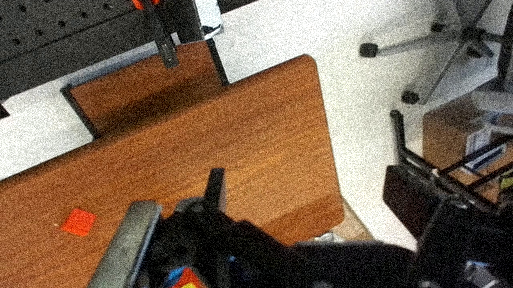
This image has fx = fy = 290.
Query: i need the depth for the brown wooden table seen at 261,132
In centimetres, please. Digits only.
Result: 41.2
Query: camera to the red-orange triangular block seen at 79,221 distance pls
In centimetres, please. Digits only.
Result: 37.8
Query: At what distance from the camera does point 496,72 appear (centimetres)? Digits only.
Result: 148.9
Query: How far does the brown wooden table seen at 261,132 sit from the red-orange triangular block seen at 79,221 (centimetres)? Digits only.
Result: 26.3
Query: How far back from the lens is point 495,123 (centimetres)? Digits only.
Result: 95.9
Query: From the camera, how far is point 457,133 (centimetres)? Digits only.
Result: 133.9
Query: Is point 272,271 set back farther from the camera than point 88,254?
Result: No.
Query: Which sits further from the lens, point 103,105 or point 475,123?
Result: point 475,123
